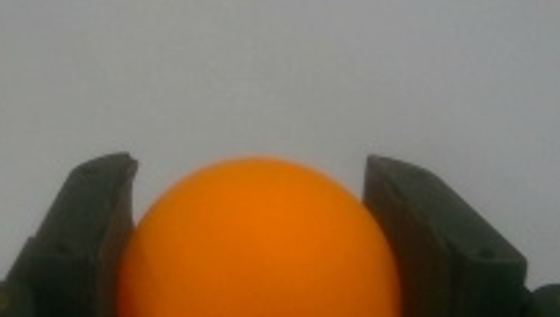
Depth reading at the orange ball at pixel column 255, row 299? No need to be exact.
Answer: Roughly 74 mm.
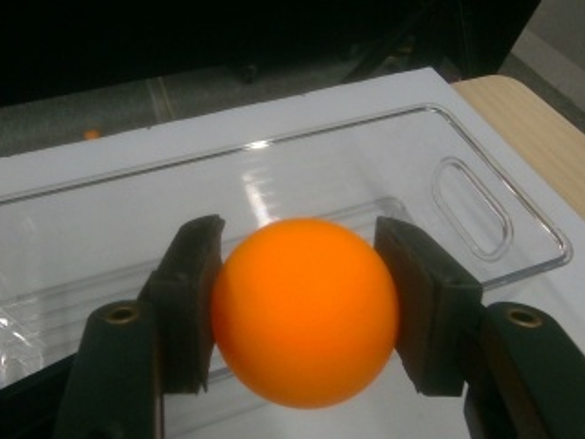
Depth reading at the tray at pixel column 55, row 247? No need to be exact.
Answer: Roughly 199 mm.
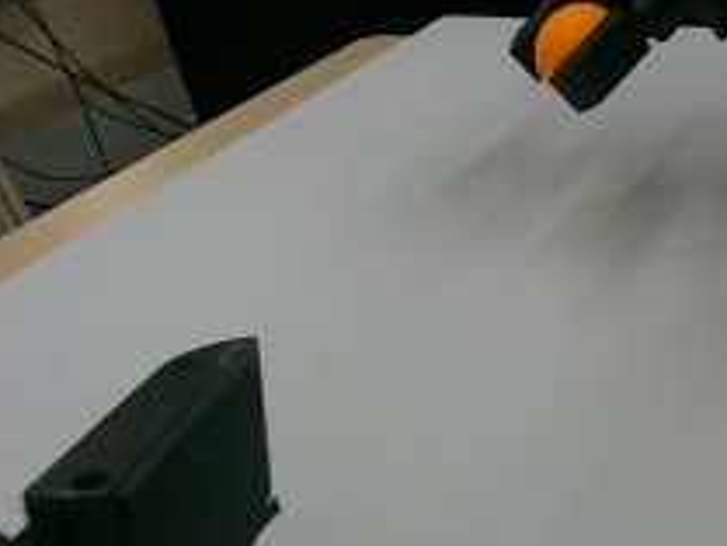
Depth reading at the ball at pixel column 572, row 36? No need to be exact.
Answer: Roughly 324 mm.
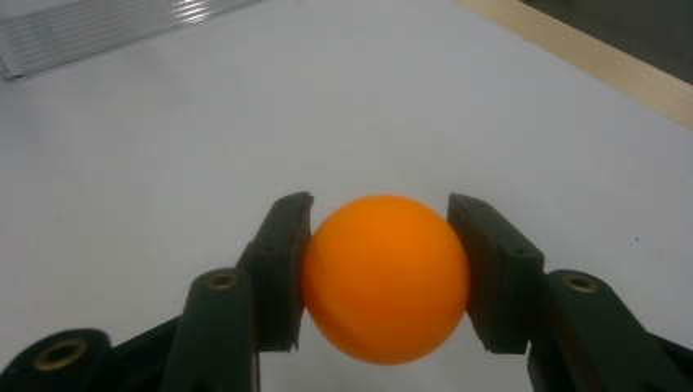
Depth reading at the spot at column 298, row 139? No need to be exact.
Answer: Roughly 233 mm.
